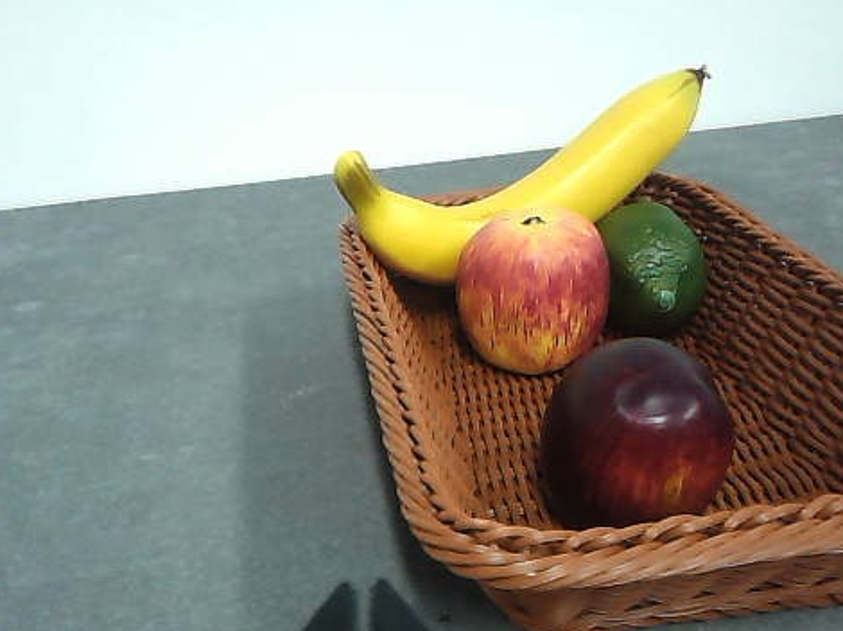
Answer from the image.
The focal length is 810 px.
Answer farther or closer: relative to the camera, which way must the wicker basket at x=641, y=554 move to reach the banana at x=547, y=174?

farther

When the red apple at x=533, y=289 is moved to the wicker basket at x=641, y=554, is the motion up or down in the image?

down

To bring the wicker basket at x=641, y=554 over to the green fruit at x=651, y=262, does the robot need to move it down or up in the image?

up

